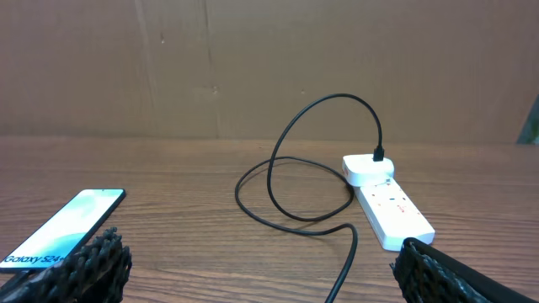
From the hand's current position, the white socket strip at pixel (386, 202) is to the right.
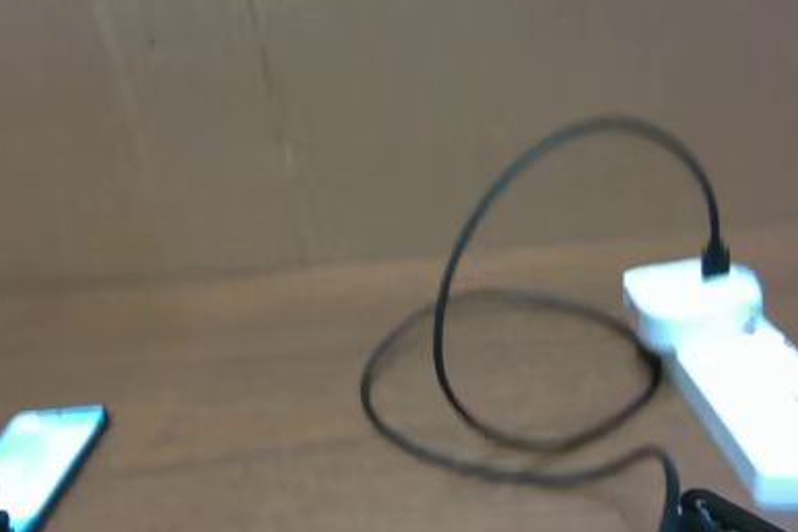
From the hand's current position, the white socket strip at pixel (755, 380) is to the right.
